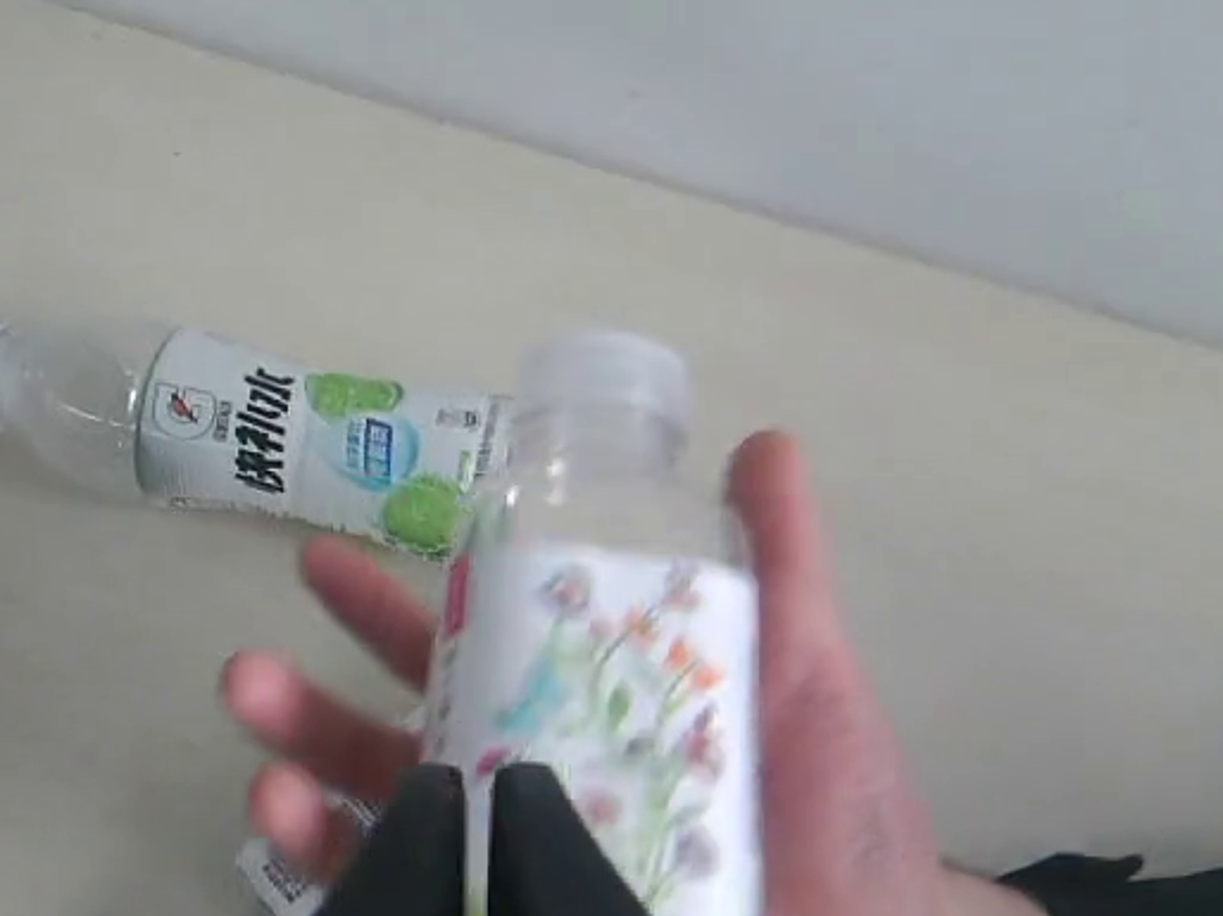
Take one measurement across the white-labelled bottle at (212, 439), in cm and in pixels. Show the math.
Physical size ≈ 6.3 cm
Opposite edges: (200, 508), (231, 342)
Size in pixels = √((231 - 200)² + (508 - 342)²) = 169 px
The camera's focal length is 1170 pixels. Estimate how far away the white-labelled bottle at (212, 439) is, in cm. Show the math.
Depth = focal length × physical size / size in pixels = 1170 × 6.3 / 169 = 43.6 cm
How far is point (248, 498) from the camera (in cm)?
43.5
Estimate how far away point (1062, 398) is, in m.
0.528
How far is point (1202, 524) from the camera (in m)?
0.505
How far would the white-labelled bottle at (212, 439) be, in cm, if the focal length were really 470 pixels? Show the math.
Depth = focal length × physical size / size in pixels = 470 × 6.3 / 169 = 17.5 cm
